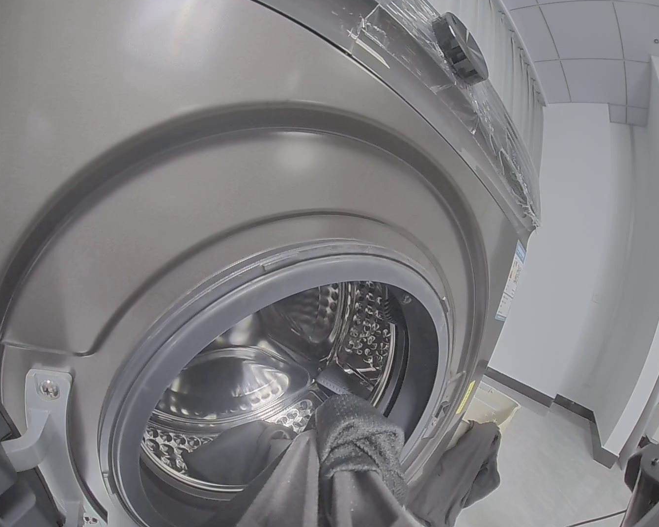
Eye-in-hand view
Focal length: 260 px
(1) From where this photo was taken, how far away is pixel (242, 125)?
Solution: Around 101 mm.
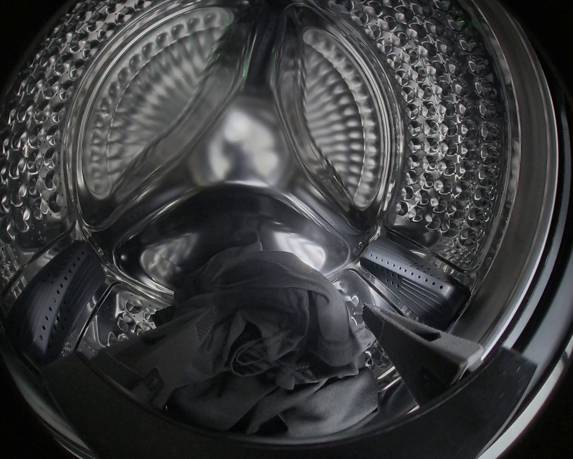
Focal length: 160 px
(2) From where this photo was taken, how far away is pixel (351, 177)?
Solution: Around 219 mm.
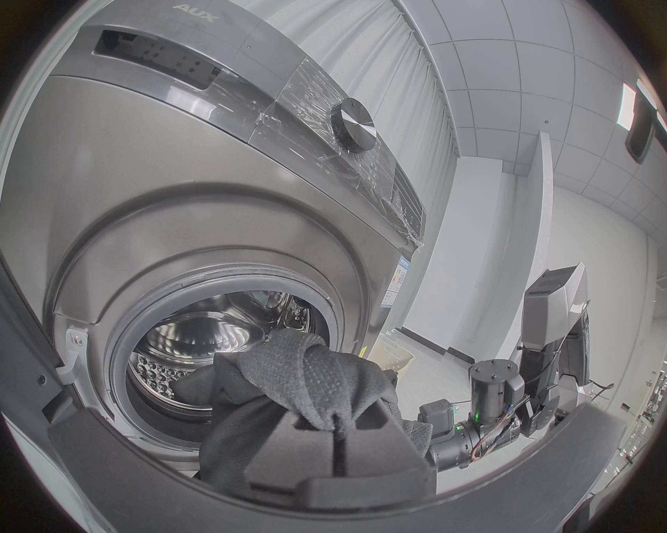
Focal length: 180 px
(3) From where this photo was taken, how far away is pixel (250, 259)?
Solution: Around 157 mm.
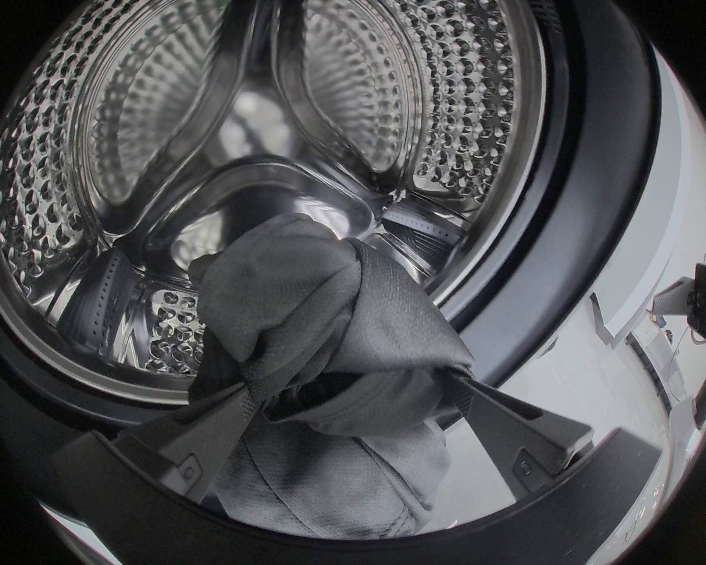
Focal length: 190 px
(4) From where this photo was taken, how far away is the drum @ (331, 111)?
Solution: Around 189 mm.
